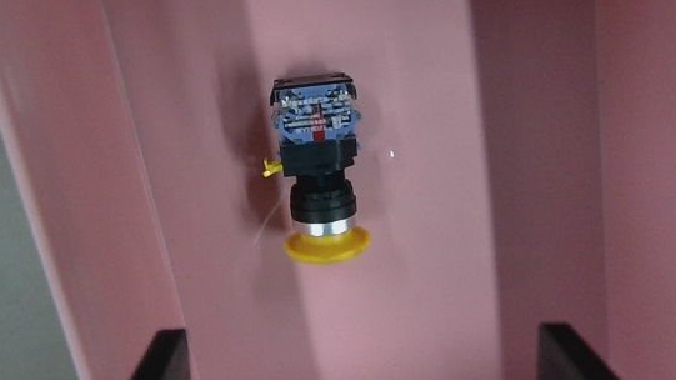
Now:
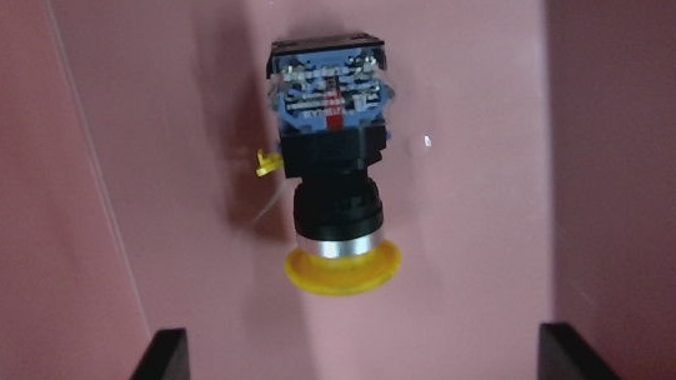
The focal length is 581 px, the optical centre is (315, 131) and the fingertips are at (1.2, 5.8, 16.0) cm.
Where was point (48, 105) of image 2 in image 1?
[116, 127]
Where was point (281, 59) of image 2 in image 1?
[281, 92]
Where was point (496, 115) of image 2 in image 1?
[442, 133]
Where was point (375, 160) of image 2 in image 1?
[349, 164]
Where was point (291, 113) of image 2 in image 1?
[288, 130]
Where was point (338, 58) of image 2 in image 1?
[320, 91]
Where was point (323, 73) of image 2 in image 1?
[310, 101]
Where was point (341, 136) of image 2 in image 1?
[324, 146]
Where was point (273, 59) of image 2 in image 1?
[274, 92]
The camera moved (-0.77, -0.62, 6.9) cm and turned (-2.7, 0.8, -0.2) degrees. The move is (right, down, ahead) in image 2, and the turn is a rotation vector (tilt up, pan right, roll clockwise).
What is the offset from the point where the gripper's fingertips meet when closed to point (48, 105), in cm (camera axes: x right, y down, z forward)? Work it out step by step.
Match in image 1: (116, 127)
Lens distortion: small
Without the rotation = (116, 127) rotated by (2.7, -0.8, 0.2) degrees = (107, 99)
Parallax in x = 107 - 48 = 59 px
Pixels from centre = 107 - 315 = -208 px
Depth = (focal length * move right - pixels from centre * move ahead) / parallax = (581 * (-0.77) - (-208) * 6.9) / 59 = (-447.37 - (-1435.2)) / 59 = 987.83 / 59 = 16.7 cm
Right of the camera = (x - centre x) * depth / focal length = (48 - 315) * 16.7 / 581 = -7.7 cm
Down from the camera = (y - centre y) * depth / focal length = (105 - 131) * 16.7 / 581 = -0.7 cm
From the fingertips = (right, down, depth) - fingertips = (-7.7, -0.7, 16.7) - (1.2, 5.8, 16.0) = (-8.9, -6.5, 0.7) cm
Between the fingers? no
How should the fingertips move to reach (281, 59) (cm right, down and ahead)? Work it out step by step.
Match in image 1: (281, 92)
Lens distortion: small
Without the rotation = (281, 92) rotated by (2.7, -0.8, 0.2) degrees = (273, 64)
Parallax in x = 273 - 281 = -8 px, too small to triangulate
Depth: about 16.8 cm
Right of the camera = (x - centre x) * depth / focal length = (281 - 315) * 16.8 / 581 = -1.0 cm
Down from the camera = (y - centre y) * depth / focal length = (59 - 131) * 16.8 / 581 = -2.1 cm
From the fingertips = (right, down, depth) - fingertips = (-1.0, -2.1, 16.8) - (1.2, 5.8, 16.0) = (-2.2, -7.9, 0.8) cm
Between the fingers? no
